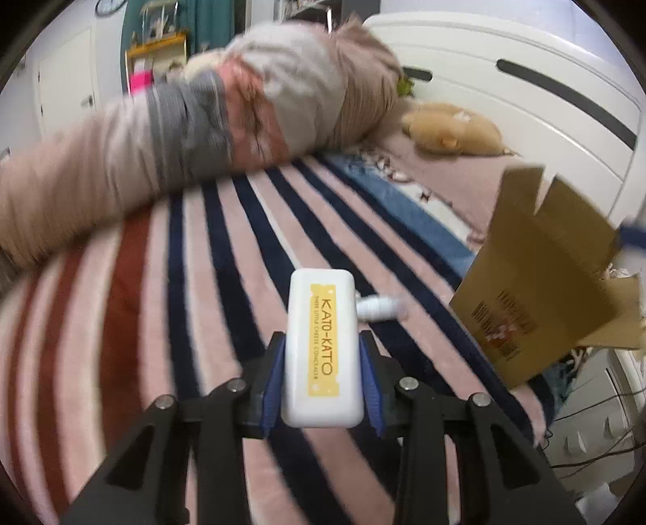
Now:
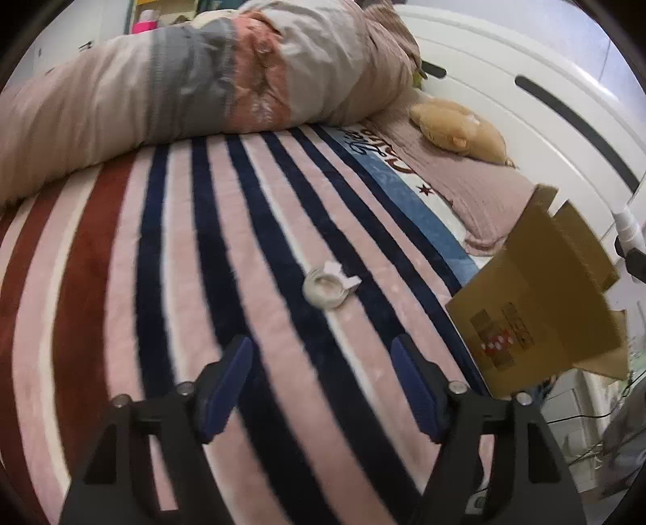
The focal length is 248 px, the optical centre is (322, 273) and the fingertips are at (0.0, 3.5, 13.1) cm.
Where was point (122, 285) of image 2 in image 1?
[152, 316]
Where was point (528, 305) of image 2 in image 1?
[522, 291]
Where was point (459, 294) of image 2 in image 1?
[457, 291]
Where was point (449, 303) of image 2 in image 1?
[452, 301]
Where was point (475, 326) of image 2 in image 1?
[478, 319]
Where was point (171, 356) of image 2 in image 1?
[197, 371]
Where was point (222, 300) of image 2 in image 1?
[238, 323]
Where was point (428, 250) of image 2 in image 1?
[430, 254]
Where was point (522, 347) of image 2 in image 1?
[524, 333]
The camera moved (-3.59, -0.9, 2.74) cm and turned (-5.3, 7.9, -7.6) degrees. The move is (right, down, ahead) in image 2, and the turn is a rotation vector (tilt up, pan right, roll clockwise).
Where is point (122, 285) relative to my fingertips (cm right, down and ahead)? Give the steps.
Same point in image 1: (152, 316)
Lens distortion: too large to triangulate
Estimated depth ≈ 18.3 cm
Right of the camera ≈ -19.6 cm
Down from the camera ≈ 1.2 cm
Offset = (right, down, depth) - fingertips = (-19.6, 1.2, 18.3) - (0.0, 3.5, 13.1) = (-19.6, -2.3, 5.2) cm
Is that point where the fingertips would close? no
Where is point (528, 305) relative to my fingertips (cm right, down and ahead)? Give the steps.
Same point in image 1: (522, 291)
Lens distortion: too large to triangulate
Estimated depth ≈ 16.4 cm
Right of the camera ≈ 18.6 cm
Down from the camera ≈ 2.9 cm
Offset = (right, down, depth) - fingertips = (18.6, 2.9, 16.4) - (0.0, 3.5, 13.1) = (18.6, -0.6, 3.3) cm
Is that point where the fingertips would close? no
